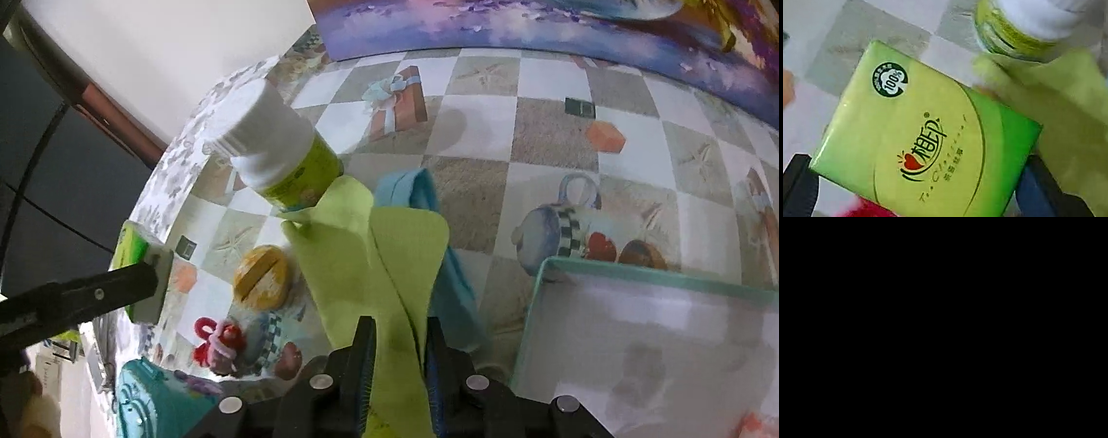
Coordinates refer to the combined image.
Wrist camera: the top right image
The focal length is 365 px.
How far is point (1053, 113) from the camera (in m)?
0.209
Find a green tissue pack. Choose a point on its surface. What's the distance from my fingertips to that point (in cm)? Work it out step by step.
Where the fingertips would meet: pixel (913, 162), depth ~ 13.1 cm
Green tissue pack: pixel (924, 148), depth ~ 10.6 cm
Forward = object depth - fingertip depth = 10.6 - 13.1 = -2.5 cm
Right of the fingertips ~ 0.4 cm
Down from the fingertips ~ -1.1 cm
Distance = sqrt(forward**2 + right**2 + down**2) = sqrt((-2.5)**2 + 0.4**2 + (-1.1)**2) = 2.8 cm
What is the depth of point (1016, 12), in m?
0.182
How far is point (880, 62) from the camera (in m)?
0.111
